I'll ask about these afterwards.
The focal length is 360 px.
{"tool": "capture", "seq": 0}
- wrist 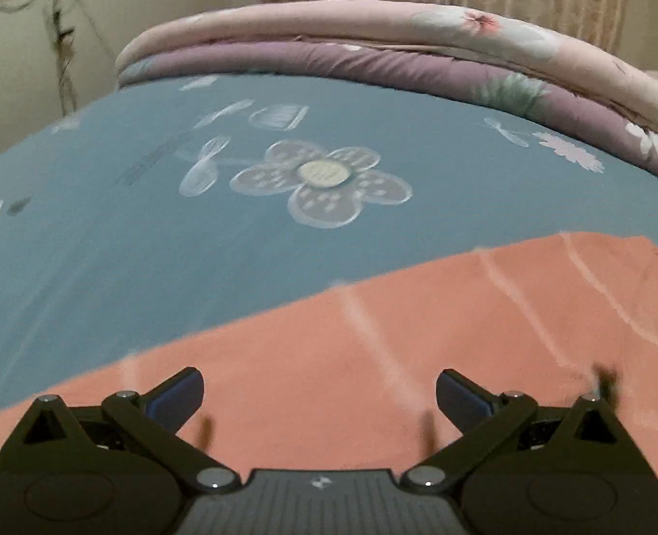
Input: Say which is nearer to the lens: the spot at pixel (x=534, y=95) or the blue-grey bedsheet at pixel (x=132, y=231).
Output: The blue-grey bedsheet at pixel (x=132, y=231)
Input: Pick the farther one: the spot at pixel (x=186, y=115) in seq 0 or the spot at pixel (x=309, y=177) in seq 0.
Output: The spot at pixel (x=186, y=115) in seq 0
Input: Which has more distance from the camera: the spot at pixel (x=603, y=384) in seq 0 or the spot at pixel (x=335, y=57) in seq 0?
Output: The spot at pixel (x=335, y=57) in seq 0
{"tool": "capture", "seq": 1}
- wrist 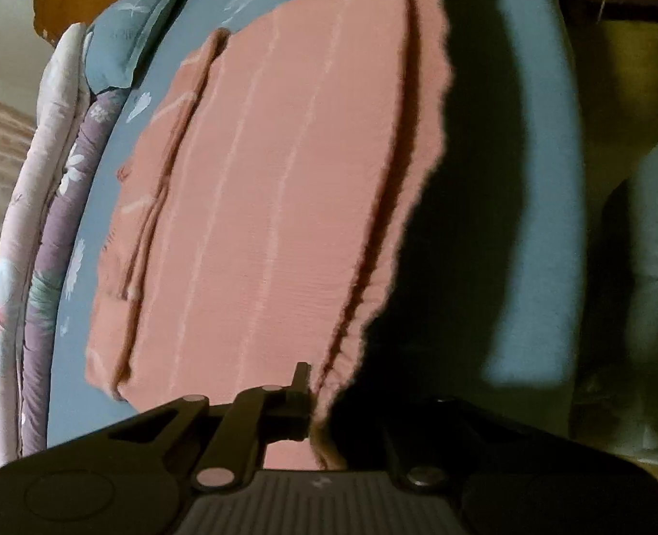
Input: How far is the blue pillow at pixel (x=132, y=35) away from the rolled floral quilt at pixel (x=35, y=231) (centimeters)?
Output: 58.2 centimetres
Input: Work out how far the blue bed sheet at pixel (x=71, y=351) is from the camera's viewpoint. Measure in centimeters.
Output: 54.9 centimetres
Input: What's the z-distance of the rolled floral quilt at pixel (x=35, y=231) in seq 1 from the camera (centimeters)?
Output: 70.2 centimetres
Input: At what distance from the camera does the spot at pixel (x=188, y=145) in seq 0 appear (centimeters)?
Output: 41.6 centimetres
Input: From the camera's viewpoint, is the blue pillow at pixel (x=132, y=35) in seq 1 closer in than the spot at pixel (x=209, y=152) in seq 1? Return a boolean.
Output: False
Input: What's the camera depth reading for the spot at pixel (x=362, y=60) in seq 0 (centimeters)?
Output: 66.4 centimetres
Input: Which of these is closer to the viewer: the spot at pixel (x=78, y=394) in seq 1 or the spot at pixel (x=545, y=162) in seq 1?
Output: The spot at pixel (x=545, y=162) in seq 1
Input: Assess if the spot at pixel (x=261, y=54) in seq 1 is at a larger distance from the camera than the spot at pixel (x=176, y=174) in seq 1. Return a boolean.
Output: False
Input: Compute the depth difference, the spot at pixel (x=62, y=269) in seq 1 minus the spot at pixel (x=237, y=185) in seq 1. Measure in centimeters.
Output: 49.0 centimetres
